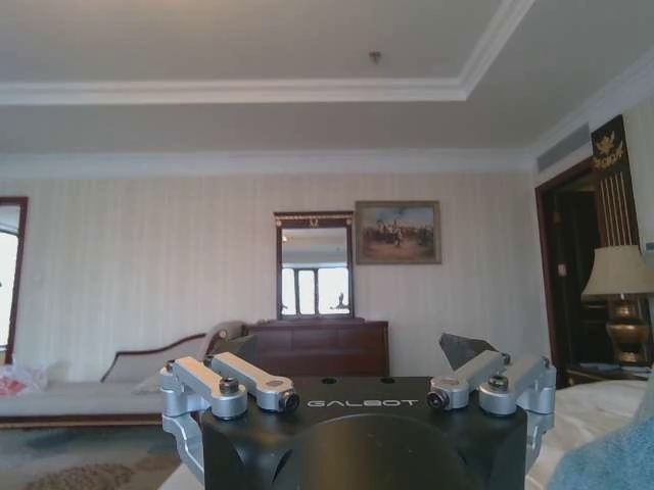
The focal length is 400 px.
Query: Which one is farther, camera-wise: the spot at pixel (588, 107) or the spot at pixel (315, 203)?
Result: the spot at pixel (315, 203)
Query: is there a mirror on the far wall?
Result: yes, there's a mirror in a dark wooden frame on the far wall.
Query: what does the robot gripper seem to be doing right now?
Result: it doesn't seem to be handling anything clearly, just pointing across a bedroom-like room over some white bedding.
Query: Which sits closer to the camera, the spot at pixel (185, 59) or the spot at pixel (113, 205), in this frame?
Result: the spot at pixel (185, 59)
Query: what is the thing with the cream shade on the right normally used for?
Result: it's a lamp, used for lighting up the room.
